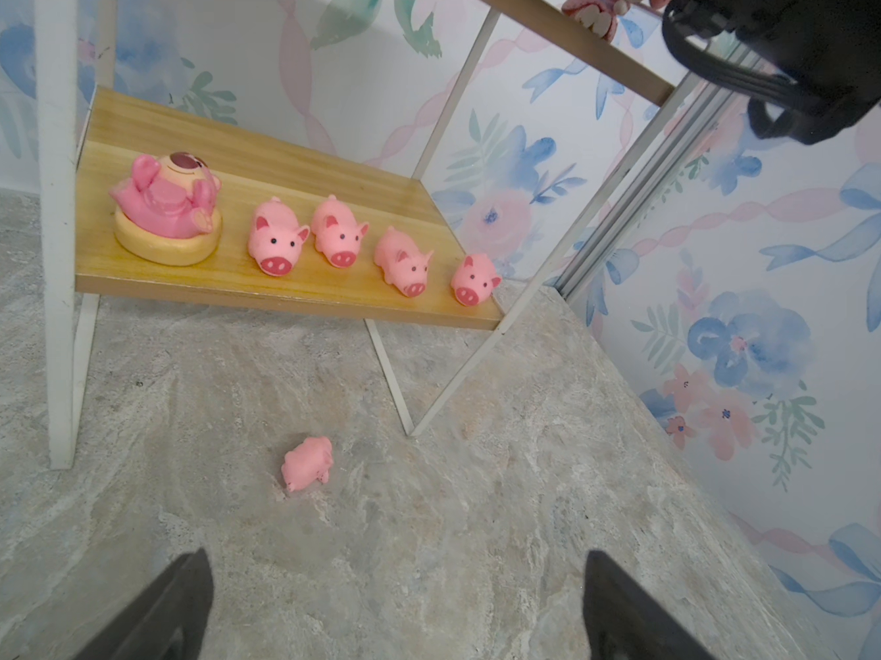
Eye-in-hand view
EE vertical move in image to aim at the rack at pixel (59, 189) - Up.
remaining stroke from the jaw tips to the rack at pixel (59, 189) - 11.6 cm.
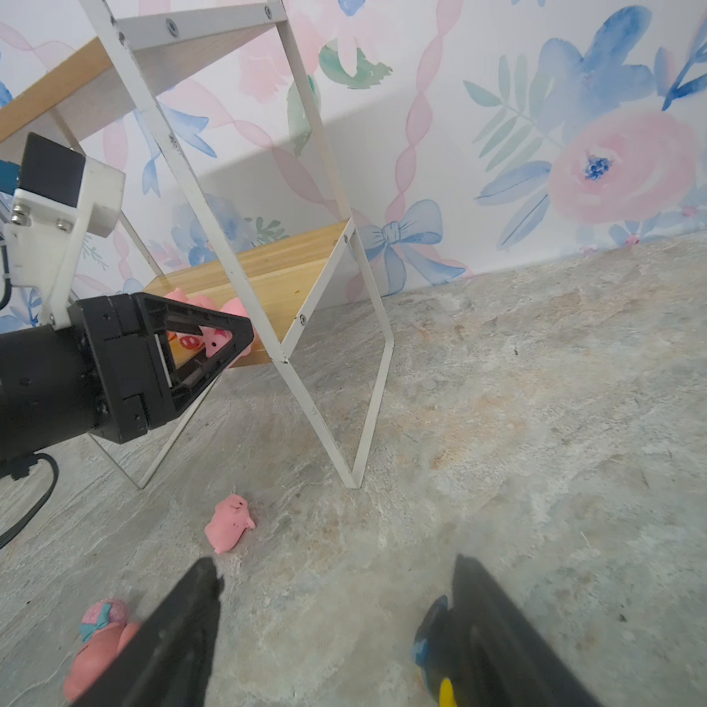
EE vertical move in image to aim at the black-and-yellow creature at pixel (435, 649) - Down.
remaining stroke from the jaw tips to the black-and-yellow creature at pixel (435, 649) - 6.3 cm.
